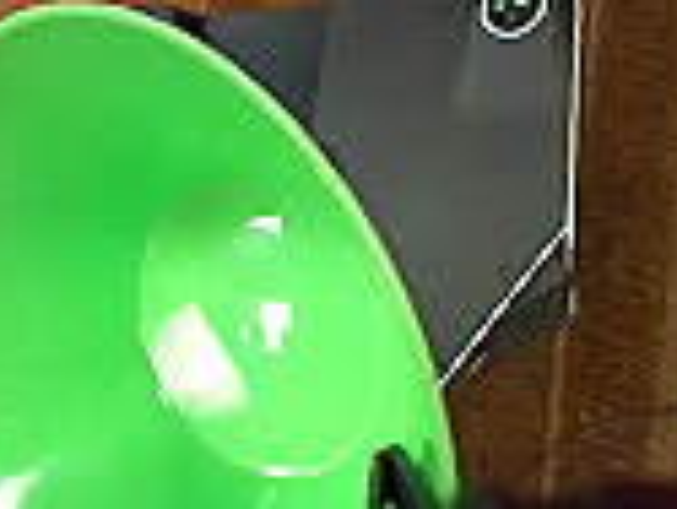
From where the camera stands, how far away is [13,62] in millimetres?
140

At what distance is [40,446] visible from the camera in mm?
175

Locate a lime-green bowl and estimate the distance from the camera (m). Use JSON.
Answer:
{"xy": [159, 273], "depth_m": 0.188}

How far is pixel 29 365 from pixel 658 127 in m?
0.697

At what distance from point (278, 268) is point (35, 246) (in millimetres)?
93

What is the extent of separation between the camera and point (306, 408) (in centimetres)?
16.7

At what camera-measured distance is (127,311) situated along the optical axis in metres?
0.190

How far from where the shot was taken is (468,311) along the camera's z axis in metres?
0.369

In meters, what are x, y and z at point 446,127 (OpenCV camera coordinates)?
(0.089, -0.105, 0.403)

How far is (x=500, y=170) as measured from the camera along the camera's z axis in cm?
38.5

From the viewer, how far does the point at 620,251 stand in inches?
24.17

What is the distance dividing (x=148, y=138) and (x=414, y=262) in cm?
26.0

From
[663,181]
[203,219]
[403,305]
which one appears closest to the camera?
[403,305]

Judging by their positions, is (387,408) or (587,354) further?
(587,354)

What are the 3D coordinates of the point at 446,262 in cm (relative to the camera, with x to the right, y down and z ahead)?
(8.5, 0.6, 38.3)

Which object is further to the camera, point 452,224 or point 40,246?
point 452,224

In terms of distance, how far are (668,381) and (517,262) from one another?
383mm

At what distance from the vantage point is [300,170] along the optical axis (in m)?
0.139
